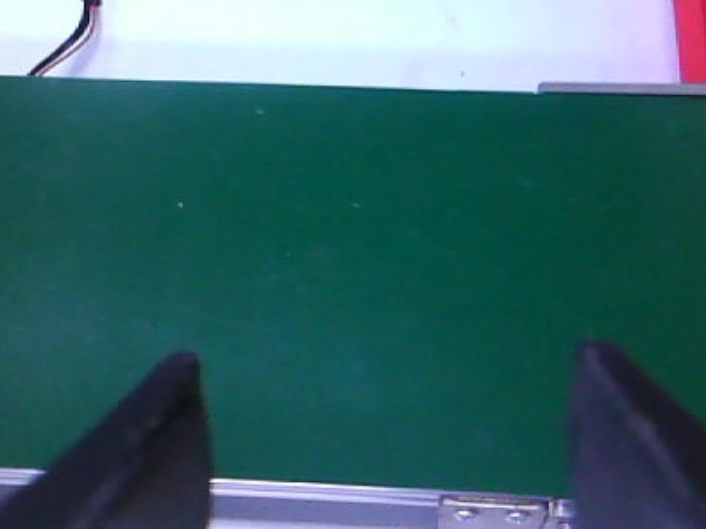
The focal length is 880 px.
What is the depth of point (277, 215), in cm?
31.4
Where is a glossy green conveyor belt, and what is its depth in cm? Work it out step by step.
Location: (383, 267)
Edge pixels: (301, 480), (312, 87)
Size in pixels = √((312 - 301)² + (480 - 87)²) = 393 px
Physical size ≈ 14.4 cm
Depth = focal length · physical size / size in pixels = 880 · 14.4 / 393 = 32.2 cm
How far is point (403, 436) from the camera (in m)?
0.276
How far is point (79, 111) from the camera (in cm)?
33.7
